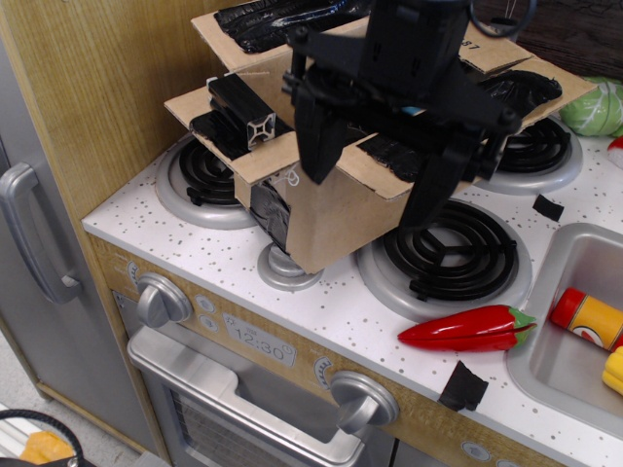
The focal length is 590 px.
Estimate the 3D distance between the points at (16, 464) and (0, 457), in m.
0.008
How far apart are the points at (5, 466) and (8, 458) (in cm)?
0.3
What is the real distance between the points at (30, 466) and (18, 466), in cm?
0.5
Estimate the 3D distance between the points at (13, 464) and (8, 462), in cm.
0.3
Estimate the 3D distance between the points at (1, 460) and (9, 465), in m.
0.005
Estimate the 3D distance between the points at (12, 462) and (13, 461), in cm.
0.1
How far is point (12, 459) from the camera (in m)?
0.263
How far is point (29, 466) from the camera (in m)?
0.261
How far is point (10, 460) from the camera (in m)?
0.263
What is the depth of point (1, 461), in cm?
26.2
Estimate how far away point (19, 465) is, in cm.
26.1
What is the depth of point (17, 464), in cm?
26.2
